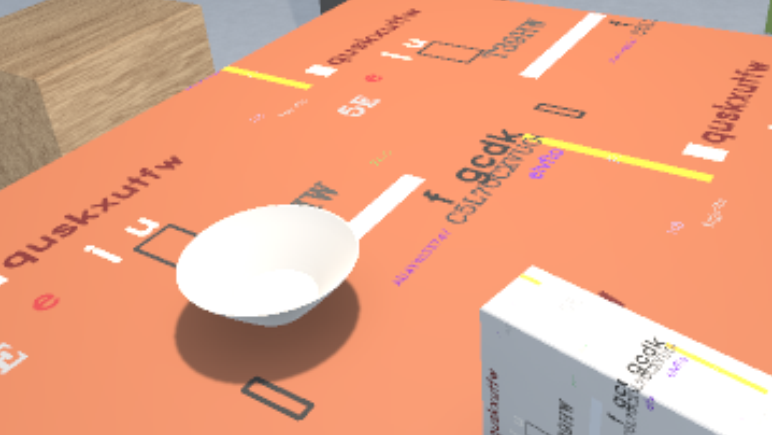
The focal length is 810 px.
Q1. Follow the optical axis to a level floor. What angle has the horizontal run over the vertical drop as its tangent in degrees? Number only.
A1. 56

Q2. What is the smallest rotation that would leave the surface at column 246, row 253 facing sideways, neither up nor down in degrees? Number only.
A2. 43

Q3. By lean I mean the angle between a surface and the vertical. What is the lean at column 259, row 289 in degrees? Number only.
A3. 89

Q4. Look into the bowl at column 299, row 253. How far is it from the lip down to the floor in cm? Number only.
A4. 3.3

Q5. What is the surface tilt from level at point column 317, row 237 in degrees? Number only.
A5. 48

